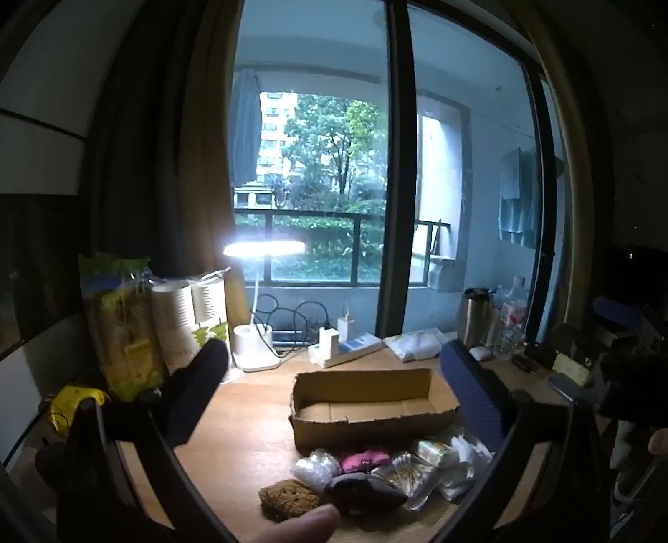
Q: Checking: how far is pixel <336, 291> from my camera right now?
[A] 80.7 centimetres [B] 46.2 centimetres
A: A
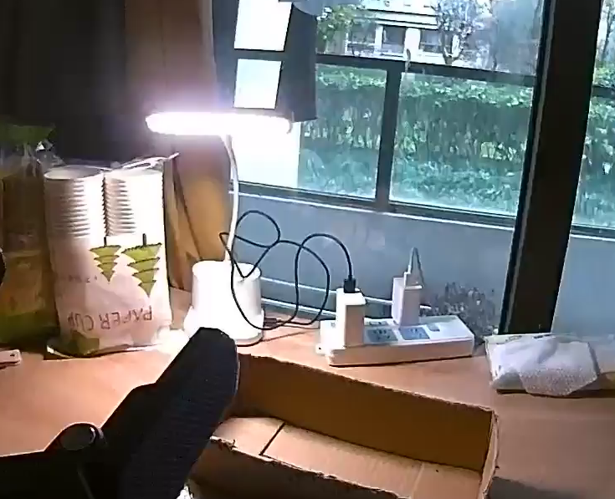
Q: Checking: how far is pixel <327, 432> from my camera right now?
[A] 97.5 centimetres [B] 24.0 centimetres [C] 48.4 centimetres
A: C
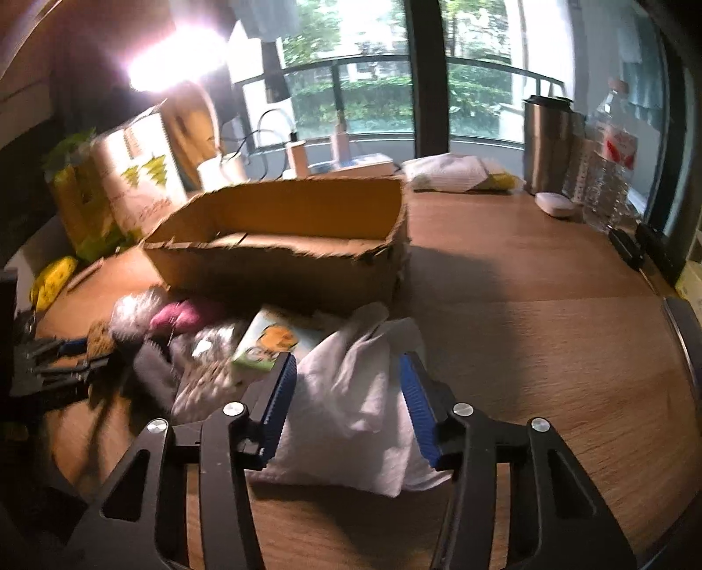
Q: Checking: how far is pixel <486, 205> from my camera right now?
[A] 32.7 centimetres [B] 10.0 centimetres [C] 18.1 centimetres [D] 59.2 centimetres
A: A
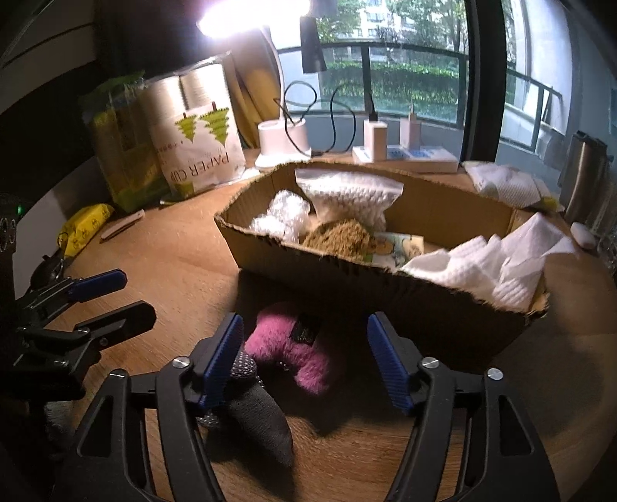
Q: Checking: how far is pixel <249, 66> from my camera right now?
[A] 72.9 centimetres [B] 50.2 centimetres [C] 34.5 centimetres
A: C
